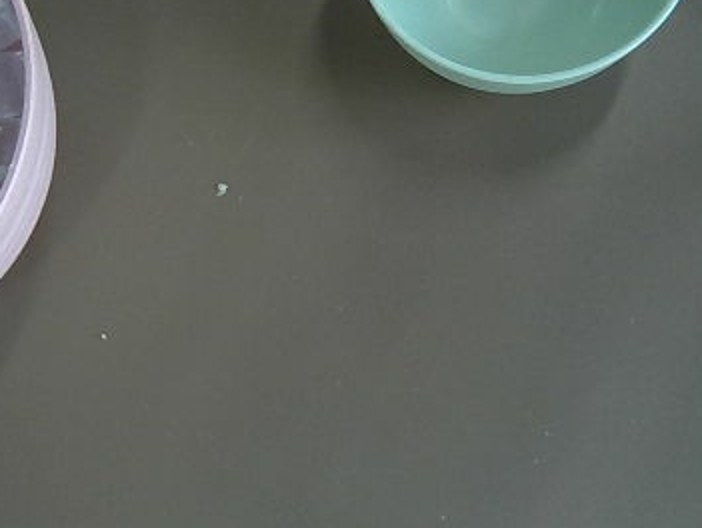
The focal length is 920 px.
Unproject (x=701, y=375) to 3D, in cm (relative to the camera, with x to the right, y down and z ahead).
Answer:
(14.2, 4.5, 37.7)

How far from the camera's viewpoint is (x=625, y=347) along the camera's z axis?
1.252 feet

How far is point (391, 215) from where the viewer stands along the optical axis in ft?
1.312

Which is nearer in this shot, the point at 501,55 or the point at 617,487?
the point at 617,487

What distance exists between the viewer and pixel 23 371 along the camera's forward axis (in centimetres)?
39.9

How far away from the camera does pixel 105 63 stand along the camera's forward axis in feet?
1.392

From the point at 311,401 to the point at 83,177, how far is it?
0.144 meters

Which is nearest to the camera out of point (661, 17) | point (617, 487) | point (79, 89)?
point (661, 17)

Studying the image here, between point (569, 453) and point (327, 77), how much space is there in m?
0.192

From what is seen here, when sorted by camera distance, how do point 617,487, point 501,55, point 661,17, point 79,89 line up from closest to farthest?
point 661,17
point 617,487
point 501,55
point 79,89

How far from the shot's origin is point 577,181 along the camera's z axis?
0.397 meters

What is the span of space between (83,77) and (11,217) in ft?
0.394

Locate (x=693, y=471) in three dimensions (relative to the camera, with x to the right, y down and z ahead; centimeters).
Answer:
(13.6, 8.3, 37.1)

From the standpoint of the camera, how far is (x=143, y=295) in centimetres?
40.1

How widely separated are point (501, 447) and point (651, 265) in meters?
0.099

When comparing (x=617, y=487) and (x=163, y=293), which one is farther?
(x=163, y=293)

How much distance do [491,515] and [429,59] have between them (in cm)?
18.2

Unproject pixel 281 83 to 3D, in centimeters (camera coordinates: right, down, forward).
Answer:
(-3.2, -8.2, 41.5)

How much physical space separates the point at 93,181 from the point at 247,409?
0.408 feet

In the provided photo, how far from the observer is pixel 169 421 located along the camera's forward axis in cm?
39.0

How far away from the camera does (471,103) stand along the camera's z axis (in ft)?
1.336

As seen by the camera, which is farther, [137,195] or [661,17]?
[137,195]

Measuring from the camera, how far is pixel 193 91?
0.418 metres
